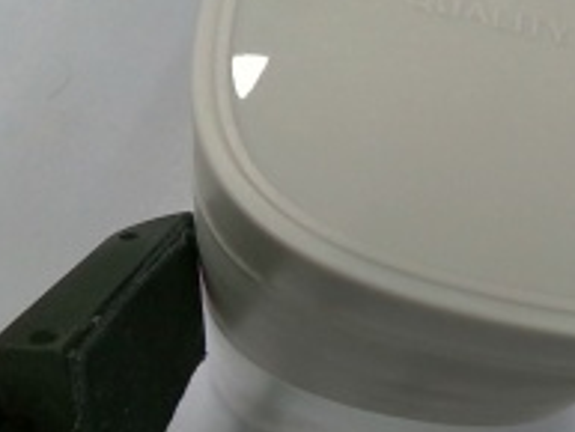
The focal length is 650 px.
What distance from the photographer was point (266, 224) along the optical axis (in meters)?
0.062

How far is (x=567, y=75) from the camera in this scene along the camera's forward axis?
0.230 feet

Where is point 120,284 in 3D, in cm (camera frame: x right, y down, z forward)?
(-1.9, 0.8, 8.1)

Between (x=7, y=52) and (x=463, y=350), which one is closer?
(x=463, y=350)

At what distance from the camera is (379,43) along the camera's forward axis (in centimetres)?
7.0

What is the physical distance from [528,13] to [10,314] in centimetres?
14.5

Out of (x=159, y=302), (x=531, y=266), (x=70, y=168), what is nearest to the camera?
(x=531, y=266)

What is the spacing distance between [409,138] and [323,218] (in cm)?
1.3

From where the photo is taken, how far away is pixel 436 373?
0.236ft

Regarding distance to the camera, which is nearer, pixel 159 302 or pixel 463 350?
pixel 463 350

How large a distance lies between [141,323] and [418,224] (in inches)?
1.48

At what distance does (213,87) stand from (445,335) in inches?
1.36

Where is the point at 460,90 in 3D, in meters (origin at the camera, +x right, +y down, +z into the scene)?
(0.019, -0.014, 0.068)

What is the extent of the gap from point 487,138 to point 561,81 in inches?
0.49

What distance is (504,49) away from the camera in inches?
2.80

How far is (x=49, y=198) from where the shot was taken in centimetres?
18.6

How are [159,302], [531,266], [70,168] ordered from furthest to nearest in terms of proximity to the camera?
[70,168] > [159,302] > [531,266]

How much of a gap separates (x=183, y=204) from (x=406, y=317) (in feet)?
0.431

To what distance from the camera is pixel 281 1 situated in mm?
72

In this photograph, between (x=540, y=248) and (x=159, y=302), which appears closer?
(x=540, y=248)

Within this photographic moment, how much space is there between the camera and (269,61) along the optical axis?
6.9 centimetres

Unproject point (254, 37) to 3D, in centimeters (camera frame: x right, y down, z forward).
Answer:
(-0.3, -1.9, 7.0)

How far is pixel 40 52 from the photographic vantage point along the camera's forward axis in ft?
0.676
